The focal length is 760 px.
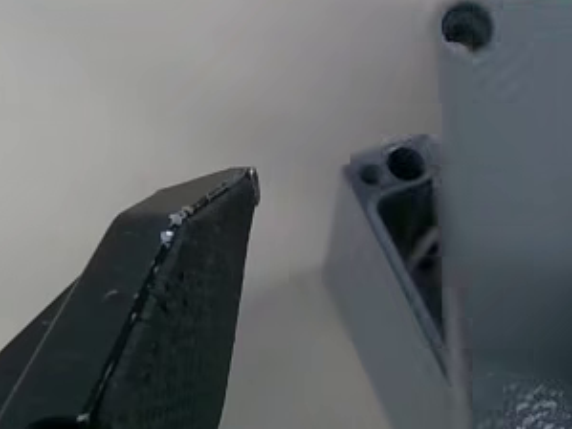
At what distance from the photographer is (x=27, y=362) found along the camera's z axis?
66 mm

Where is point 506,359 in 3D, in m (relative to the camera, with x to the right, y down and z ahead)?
(0.027, 0.018, 0.092)

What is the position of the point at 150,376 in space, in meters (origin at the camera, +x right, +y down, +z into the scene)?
(-0.011, 0.014, 0.070)

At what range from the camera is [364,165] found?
0.139 metres

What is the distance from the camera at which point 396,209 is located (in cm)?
13.5

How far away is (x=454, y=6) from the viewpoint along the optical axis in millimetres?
96

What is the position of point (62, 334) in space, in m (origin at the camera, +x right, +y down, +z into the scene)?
(-0.018, 0.010, 0.068)

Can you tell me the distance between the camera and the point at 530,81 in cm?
9.5

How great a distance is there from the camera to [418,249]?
0.132 meters

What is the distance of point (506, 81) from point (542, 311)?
0.098ft

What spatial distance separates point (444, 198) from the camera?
95 millimetres

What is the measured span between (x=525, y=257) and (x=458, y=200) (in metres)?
0.011

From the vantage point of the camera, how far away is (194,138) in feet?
0.599

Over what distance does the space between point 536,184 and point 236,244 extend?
0.039 metres

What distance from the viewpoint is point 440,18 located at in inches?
3.76
